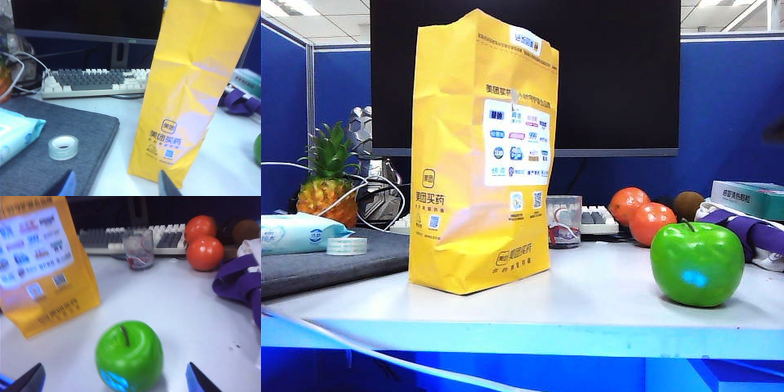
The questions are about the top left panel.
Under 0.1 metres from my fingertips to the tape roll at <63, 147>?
No

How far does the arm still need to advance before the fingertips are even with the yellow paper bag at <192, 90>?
Along where the gripper points, the separation between its tips and the yellow paper bag at <192, 90> is 5.8 inches.

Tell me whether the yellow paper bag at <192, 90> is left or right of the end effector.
Relative to the end effector, the yellow paper bag at <192, 90> falls on the right.

